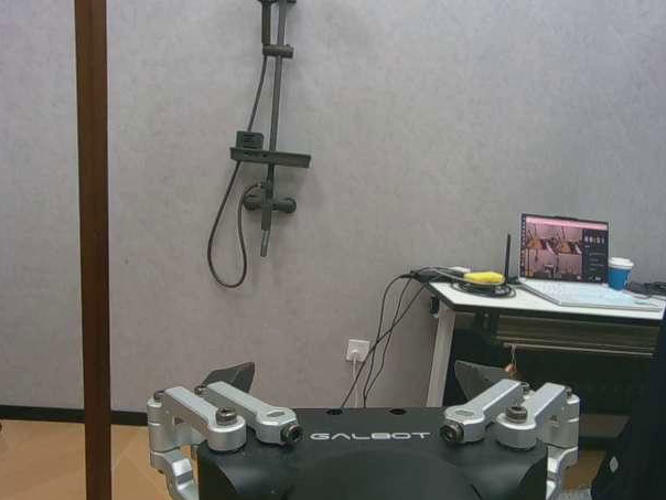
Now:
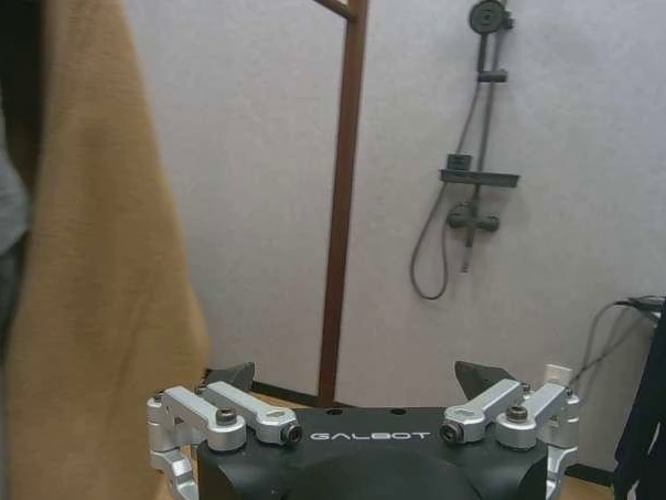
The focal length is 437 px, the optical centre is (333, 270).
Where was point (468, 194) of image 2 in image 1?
[262, 175]
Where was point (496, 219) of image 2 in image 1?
[292, 200]
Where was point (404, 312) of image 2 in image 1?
[204, 303]
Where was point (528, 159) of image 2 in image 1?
[318, 139]
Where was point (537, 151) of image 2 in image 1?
[326, 132]
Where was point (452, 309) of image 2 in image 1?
[255, 295]
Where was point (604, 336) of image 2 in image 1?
[394, 307]
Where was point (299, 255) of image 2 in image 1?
[73, 247]
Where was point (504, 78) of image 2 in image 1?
[291, 54]
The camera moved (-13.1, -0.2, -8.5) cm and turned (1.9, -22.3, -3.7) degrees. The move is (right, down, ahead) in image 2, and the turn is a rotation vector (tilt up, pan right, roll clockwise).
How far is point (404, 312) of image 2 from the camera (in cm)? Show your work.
Match in image 1: (204, 303)
Lens distortion: small
With the camera's turn undone = (204, 303) rotated by (-1.9, 22.3, 3.7) degrees = (375, 314)
Disparity in x = 375 − 404 = -29 px
Pixels from centre = 375 − 333 = 42 px
Depth = (focal length × move right − pixels from centre × move ahead) / disparity = (437 × (-13.1) − 42 × (-8.5)) / (-29) = (-5724.7 − (-357)) / (-29) = -5367.7 / (-29) = 185.1 cm
